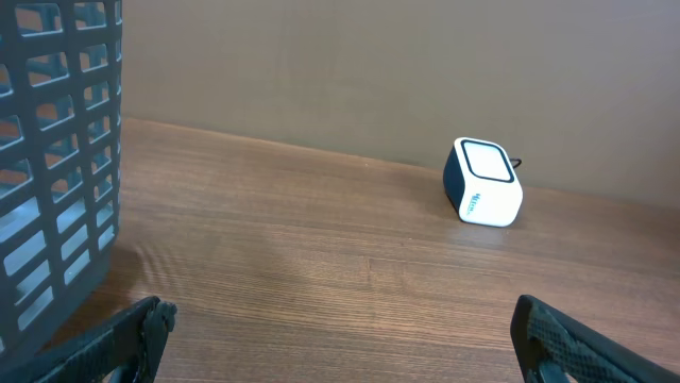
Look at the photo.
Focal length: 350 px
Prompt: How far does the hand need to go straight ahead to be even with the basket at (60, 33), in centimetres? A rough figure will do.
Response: 12

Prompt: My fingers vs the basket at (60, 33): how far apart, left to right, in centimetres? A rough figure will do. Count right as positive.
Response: -14

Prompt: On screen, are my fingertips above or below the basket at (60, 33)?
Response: below

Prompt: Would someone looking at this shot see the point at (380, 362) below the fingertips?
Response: yes

